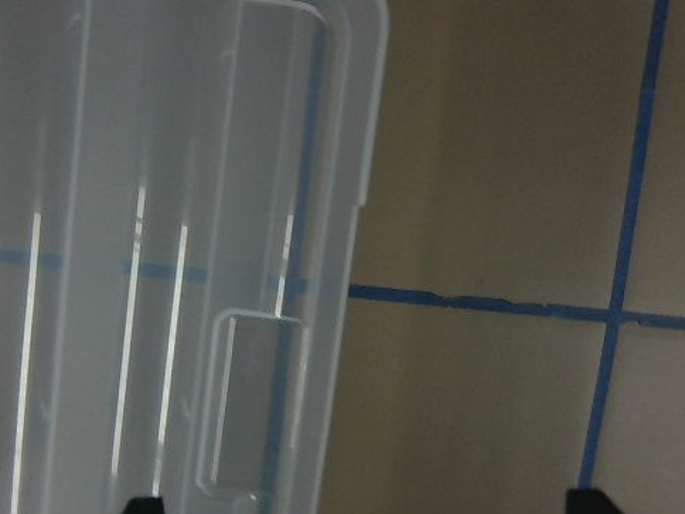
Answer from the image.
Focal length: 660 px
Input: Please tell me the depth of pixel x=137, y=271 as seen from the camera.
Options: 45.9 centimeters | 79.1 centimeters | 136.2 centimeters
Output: 45.9 centimeters
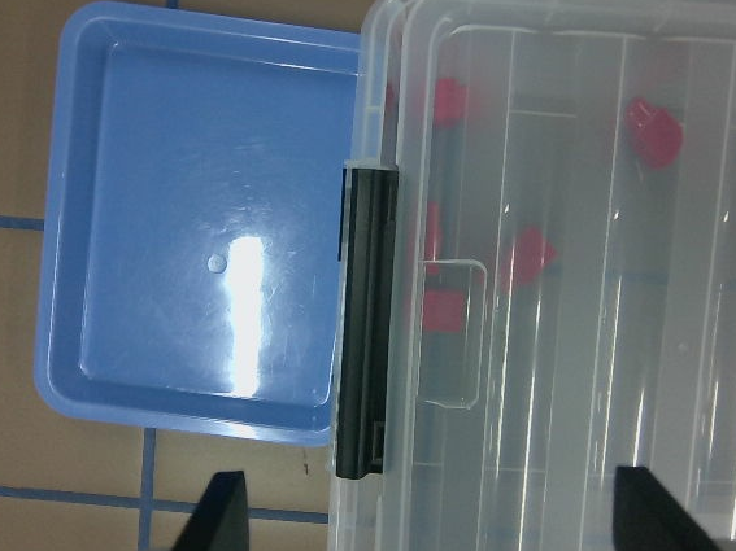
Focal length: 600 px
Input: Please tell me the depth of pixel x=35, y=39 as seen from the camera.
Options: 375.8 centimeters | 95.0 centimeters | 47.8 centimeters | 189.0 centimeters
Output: 47.8 centimeters
